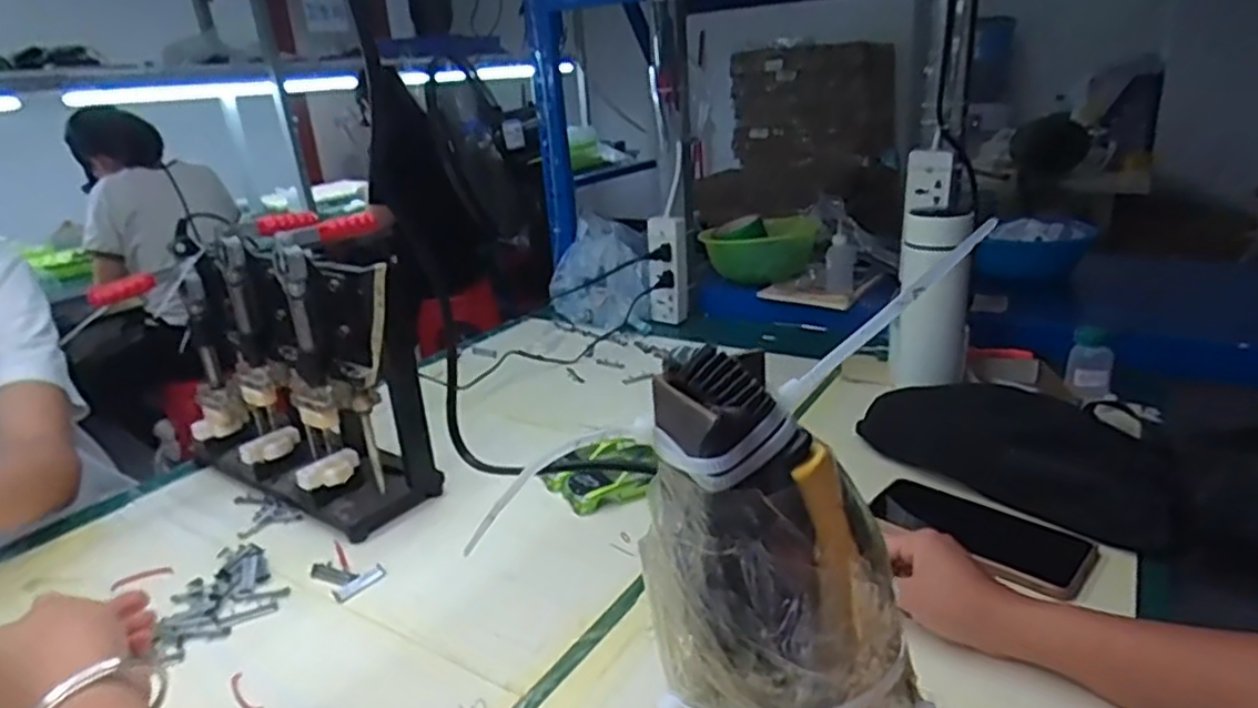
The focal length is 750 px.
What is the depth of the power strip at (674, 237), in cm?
113.4
